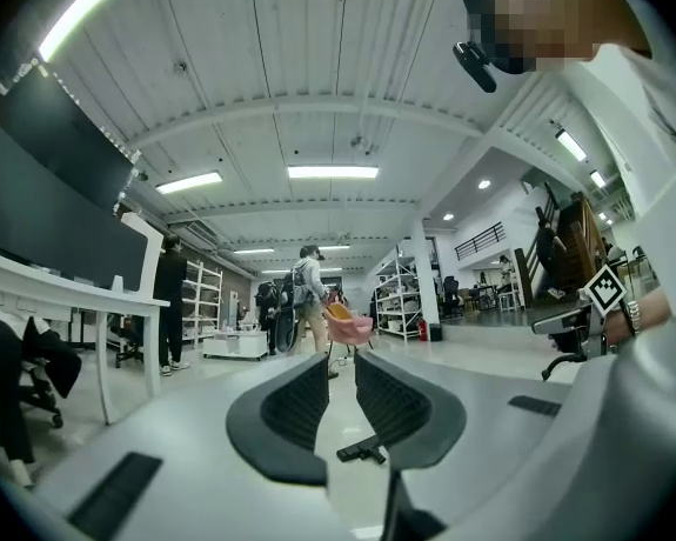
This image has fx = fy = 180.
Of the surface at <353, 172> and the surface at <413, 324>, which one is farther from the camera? The surface at <413, 324>.
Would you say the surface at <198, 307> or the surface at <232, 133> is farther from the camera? The surface at <198, 307>.
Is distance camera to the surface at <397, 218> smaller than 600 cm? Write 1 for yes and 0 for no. 1
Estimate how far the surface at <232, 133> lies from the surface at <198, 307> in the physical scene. Approximately 372 cm.
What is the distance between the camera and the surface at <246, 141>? Approximately 190 cm.
